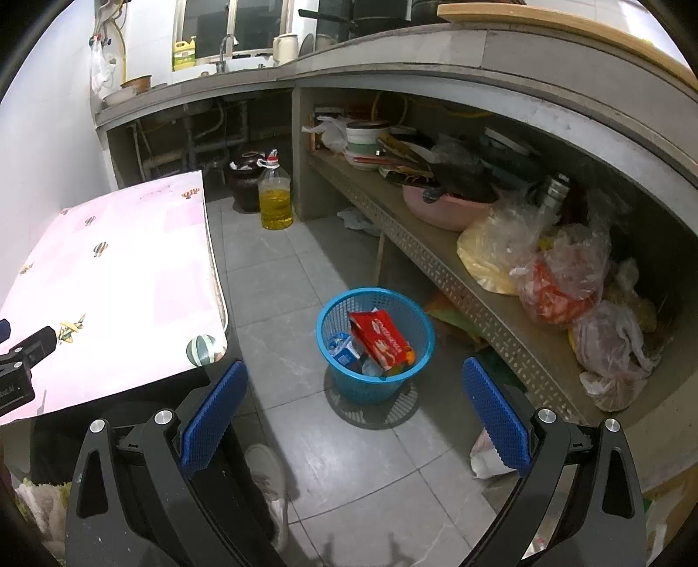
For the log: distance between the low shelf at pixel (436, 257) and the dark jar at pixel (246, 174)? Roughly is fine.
approx. 42 inches

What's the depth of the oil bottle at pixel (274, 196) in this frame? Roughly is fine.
approx. 44 inches

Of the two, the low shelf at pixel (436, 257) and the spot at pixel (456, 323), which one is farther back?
the spot at pixel (456, 323)

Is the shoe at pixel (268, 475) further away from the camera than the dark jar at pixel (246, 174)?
no

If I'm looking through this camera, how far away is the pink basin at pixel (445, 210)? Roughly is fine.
approx. 21 inches

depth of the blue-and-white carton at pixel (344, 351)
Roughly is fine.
approx. 19 inches

